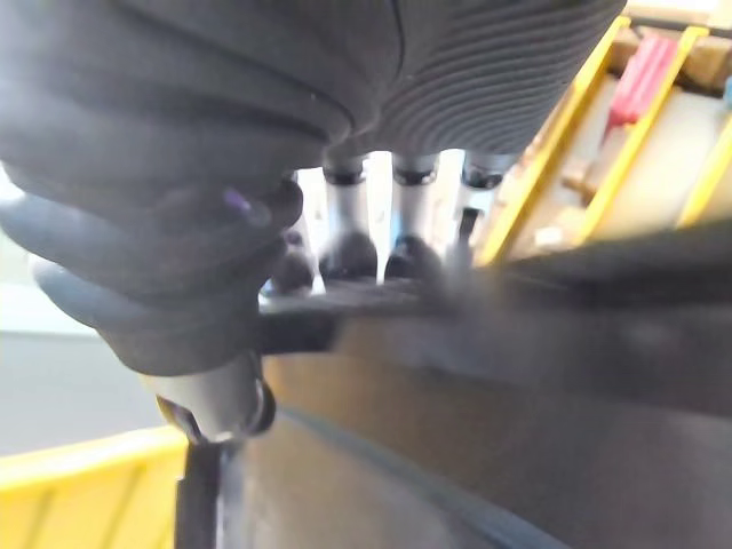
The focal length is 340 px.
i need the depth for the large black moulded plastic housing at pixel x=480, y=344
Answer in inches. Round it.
The camera is 3 inches from the large black moulded plastic housing at pixel x=480, y=344.
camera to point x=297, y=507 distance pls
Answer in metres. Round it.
0.12 metres from the camera.
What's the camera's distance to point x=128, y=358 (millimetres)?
Maybe 63 millimetres.
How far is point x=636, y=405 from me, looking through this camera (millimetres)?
Maybe 56 millimetres.
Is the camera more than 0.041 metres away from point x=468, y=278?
Yes.
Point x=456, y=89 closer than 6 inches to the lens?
Yes.
